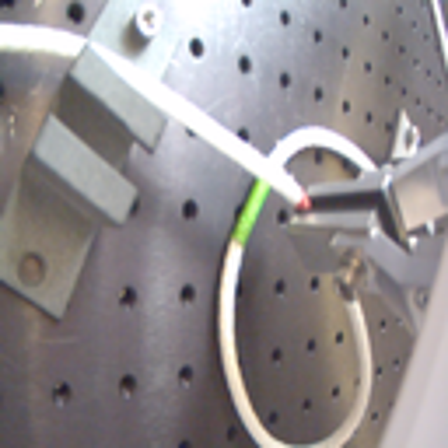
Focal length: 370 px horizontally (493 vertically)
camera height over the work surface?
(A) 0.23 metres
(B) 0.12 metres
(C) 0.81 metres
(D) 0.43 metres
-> (B)
